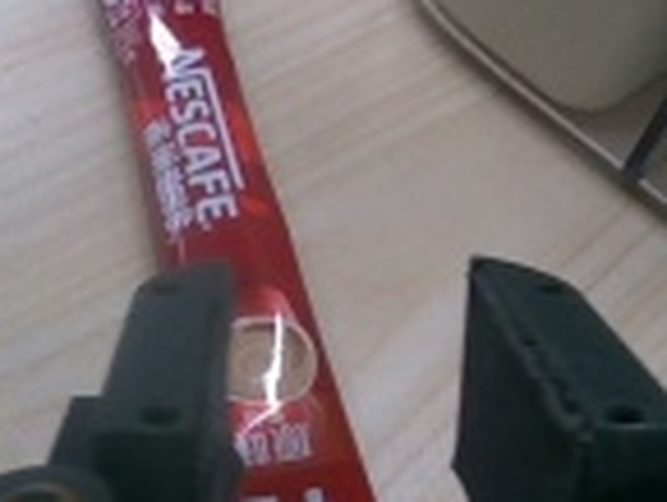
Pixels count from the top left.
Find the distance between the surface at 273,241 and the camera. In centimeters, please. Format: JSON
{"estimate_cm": 15.5}

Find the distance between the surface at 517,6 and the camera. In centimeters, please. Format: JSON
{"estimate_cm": 19.1}

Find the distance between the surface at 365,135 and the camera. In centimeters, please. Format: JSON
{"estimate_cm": 19.1}

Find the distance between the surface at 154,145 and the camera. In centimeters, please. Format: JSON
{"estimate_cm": 16.6}

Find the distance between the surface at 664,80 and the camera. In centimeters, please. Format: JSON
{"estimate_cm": 17.9}

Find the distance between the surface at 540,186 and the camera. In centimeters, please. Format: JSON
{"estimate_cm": 19.1}

